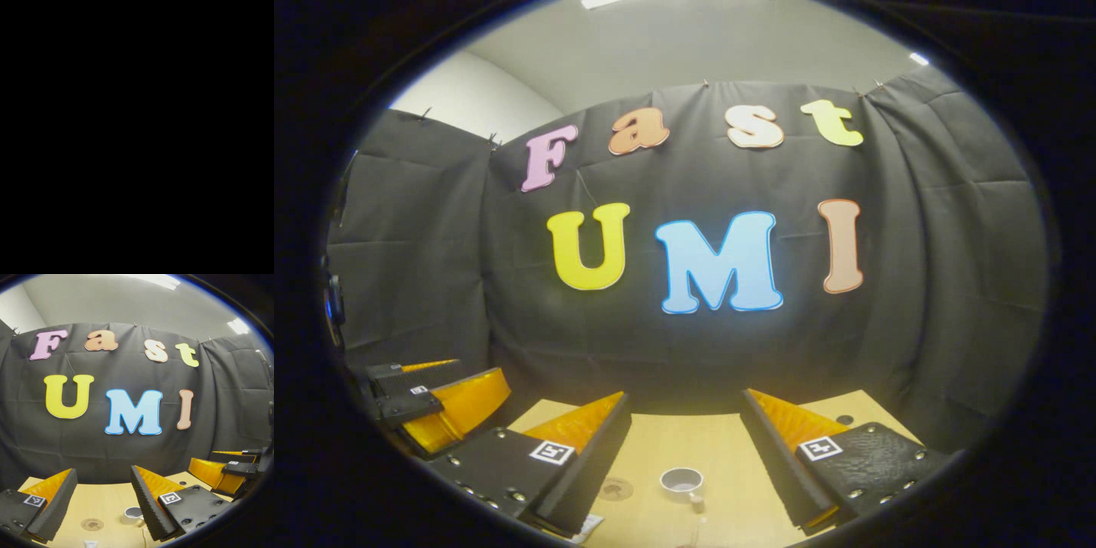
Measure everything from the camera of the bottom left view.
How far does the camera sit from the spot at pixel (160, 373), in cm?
Approximately 70.2 cm.
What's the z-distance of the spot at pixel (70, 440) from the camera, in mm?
Approximately 556 mm.
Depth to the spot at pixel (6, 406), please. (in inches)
Approximately 16.2 in.
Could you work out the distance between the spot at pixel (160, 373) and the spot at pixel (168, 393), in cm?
Approximately 14.1 cm.
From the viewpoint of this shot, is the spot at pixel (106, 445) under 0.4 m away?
No.
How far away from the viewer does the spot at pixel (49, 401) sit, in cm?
Approximately 51.4 cm.
